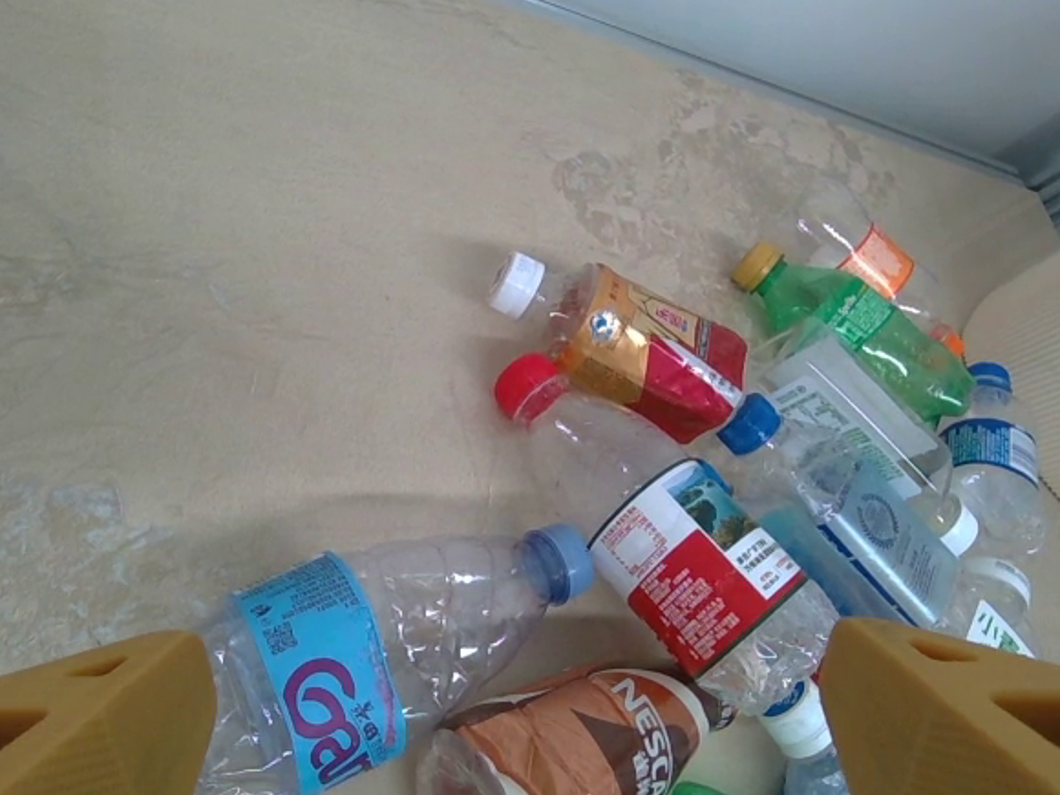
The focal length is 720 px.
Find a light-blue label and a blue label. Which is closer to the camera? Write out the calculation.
Light-blue label: pixel (993, 443), depth ≈ 44.7 cm
Blue label: pixel (311, 616), depth ≈ 22.6 cm
Depths: 22.6 < 44.7
Closer: blue label
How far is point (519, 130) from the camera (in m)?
0.441
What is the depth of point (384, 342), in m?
0.337
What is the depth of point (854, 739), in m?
0.086
